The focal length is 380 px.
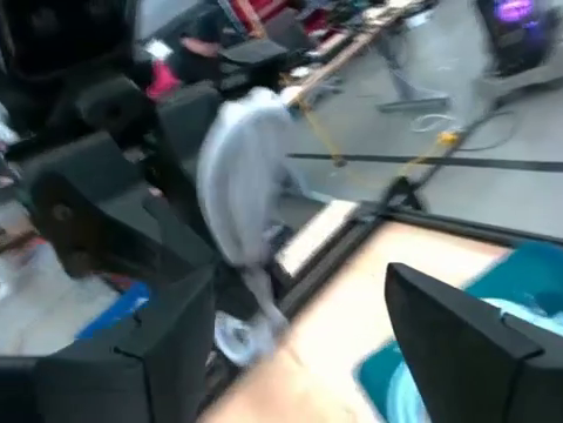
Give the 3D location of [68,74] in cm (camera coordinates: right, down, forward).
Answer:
(-7.6, -4.9, 13.1)

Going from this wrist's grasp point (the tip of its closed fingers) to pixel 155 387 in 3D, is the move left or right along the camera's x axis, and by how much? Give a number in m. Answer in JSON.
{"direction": "left", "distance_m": 0.026}

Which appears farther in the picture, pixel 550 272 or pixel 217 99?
pixel 550 272

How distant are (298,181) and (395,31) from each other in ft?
3.835

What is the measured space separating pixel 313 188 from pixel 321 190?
12.2 cm

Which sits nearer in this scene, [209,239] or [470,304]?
[470,304]

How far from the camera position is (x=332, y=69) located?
2.158 metres

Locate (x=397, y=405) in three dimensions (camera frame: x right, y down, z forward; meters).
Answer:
(0.112, 0.189, 0.372)

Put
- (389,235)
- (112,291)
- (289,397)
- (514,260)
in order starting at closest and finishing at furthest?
(514,260), (289,397), (389,235), (112,291)

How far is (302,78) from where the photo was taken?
221.9 centimetres

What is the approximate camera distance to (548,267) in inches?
17.55

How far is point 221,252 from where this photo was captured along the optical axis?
0.396ft

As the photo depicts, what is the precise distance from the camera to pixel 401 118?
2.866m

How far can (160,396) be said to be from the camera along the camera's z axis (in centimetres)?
6.3

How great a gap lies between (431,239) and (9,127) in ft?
1.952

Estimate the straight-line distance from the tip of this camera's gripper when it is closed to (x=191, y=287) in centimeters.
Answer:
3.6

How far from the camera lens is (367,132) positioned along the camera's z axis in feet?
9.960

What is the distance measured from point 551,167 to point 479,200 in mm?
319

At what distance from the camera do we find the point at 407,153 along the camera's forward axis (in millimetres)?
2453

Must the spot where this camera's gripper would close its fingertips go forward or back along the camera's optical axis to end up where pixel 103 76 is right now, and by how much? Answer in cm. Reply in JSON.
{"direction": "forward", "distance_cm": 2.8}

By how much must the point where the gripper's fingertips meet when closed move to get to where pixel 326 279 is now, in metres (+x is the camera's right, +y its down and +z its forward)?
(0.073, 0.100, 0.565)

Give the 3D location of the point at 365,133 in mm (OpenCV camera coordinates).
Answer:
(657, -615, 3031)

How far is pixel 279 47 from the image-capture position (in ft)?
0.589

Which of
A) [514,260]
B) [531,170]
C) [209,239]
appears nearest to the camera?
[209,239]

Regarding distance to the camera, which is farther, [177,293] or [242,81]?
[242,81]

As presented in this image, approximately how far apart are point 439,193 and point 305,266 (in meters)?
1.532

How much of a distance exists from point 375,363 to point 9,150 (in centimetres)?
41.4
